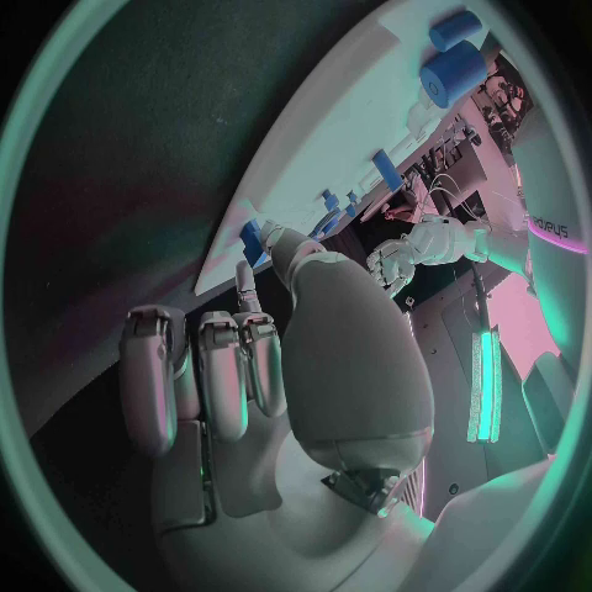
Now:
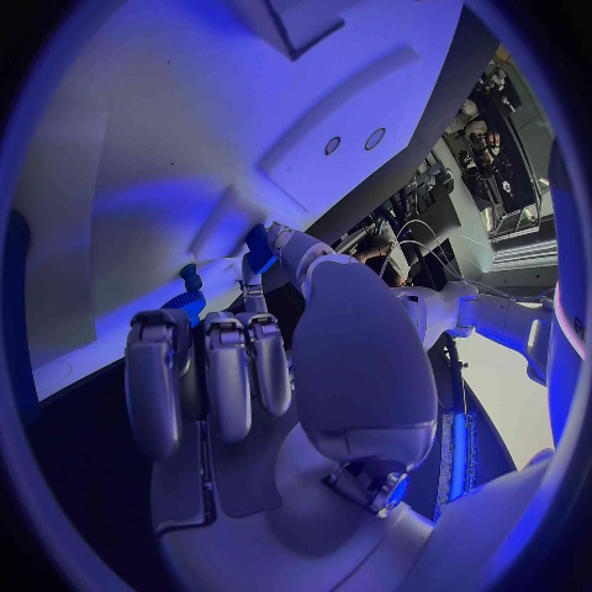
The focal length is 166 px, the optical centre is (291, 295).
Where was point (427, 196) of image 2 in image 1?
[454, 151]
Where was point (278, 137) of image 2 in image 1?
[394, 148]
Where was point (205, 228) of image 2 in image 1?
[366, 177]
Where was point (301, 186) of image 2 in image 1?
[393, 163]
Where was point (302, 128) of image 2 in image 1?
[401, 146]
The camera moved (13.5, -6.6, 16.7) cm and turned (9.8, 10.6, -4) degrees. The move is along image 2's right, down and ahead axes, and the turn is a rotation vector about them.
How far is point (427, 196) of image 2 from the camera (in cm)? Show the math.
In image 1: (454, 151)
Lens distortion: too large to triangulate
Depth ≈ 95.8 cm
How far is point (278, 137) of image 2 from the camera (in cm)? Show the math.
In image 1: (394, 148)
Lens distortion: too large to triangulate
Depth ≈ 7.1 cm
